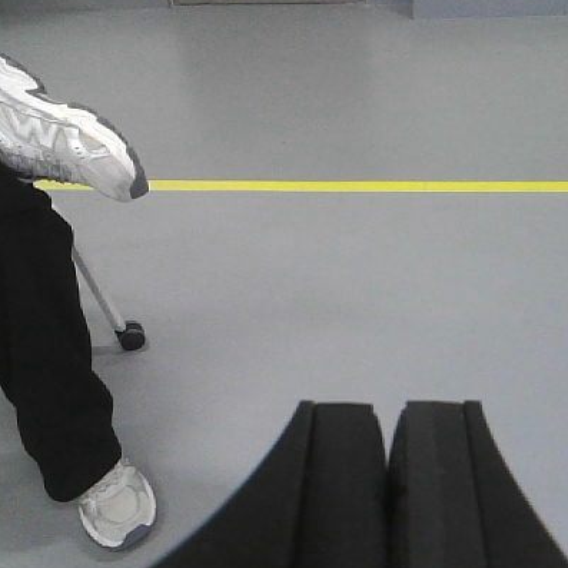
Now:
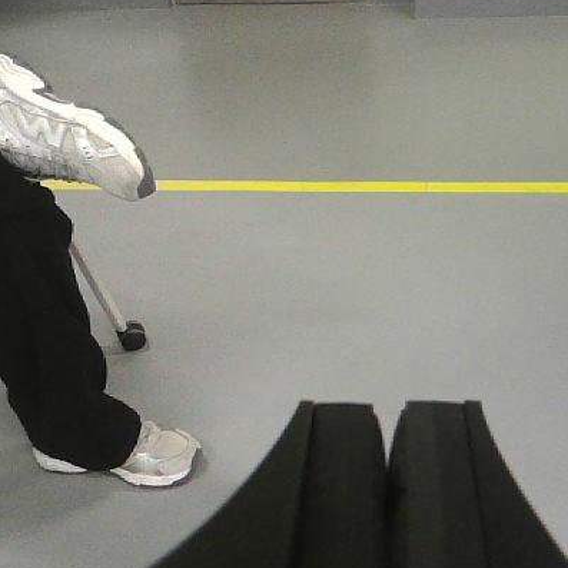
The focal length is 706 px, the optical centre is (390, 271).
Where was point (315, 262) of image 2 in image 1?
[313, 263]
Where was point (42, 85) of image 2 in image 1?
[35, 85]
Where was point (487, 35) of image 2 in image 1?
[485, 35]
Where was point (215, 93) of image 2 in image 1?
[213, 94]
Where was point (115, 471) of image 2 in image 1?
[110, 474]
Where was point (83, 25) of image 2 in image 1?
[81, 25]
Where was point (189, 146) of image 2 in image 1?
[187, 147]
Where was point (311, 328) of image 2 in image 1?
[308, 329]
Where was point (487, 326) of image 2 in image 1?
[486, 327]
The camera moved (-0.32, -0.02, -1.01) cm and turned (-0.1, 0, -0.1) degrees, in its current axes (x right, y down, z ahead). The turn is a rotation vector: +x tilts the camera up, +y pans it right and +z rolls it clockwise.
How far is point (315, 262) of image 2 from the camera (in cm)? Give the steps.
Match in image 1: (313, 263)
Lens distortion: small
Without the rotation = (313, 263) rotated by (0.1, 0, 0.1) degrees = (313, 262)
Disparity in x = 313 − 315 = -2 px, too small to triangulate
Depth by eye ≈ 172.3 cm
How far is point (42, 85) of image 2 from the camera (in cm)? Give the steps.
Match in image 1: (35, 85)
Lens distortion: small
Without the rotation = (35, 85) rotated by (0.1, 0, 0.1) degrees = (35, 83)
Disparity in x = 35 − 42 = -7 px, too small to triangulate
Depth by eye ≈ 96.9 cm
